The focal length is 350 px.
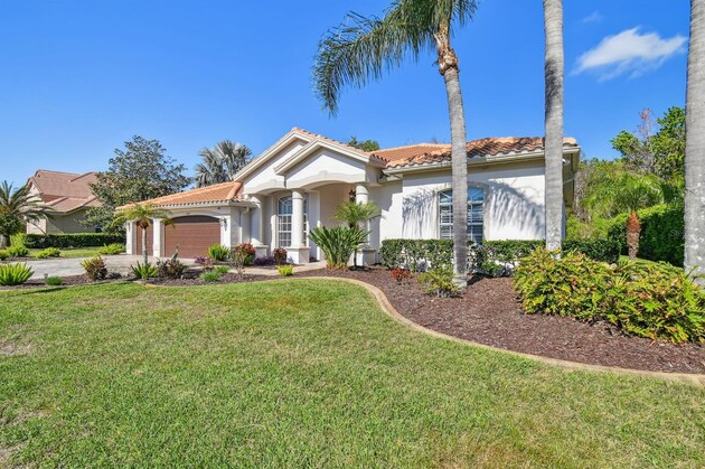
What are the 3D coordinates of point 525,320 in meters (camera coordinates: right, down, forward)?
(3.24, 1.62, 6.52)

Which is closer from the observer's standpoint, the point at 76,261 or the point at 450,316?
the point at 450,316

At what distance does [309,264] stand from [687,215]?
12.8m

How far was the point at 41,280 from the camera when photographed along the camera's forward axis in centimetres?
1286

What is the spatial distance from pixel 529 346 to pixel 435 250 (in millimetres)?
6548

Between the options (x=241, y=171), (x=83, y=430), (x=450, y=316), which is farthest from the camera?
(x=241, y=171)

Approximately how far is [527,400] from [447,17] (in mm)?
8988

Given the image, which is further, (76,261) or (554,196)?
(76,261)

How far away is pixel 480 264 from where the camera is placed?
11364 millimetres

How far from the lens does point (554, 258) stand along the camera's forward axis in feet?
24.3

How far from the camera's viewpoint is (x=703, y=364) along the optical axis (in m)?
4.57

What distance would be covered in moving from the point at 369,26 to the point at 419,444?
11413 millimetres

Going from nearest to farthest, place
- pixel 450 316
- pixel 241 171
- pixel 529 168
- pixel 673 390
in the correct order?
pixel 673 390 → pixel 450 316 → pixel 529 168 → pixel 241 171

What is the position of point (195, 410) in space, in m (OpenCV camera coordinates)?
(-1.66, 1.86, 3.68)

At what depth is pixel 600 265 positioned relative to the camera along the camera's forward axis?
259 inches

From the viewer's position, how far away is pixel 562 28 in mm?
7584

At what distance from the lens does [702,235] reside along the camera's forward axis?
19.0ft

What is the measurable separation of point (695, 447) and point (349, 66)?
38.3 ft

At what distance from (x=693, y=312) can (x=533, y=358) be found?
249 cm

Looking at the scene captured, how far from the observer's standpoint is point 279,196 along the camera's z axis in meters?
18.8

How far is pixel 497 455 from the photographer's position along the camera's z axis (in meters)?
2.96

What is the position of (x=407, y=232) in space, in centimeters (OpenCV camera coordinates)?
(222, -9, 1391)

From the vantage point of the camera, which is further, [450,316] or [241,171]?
[241,171]
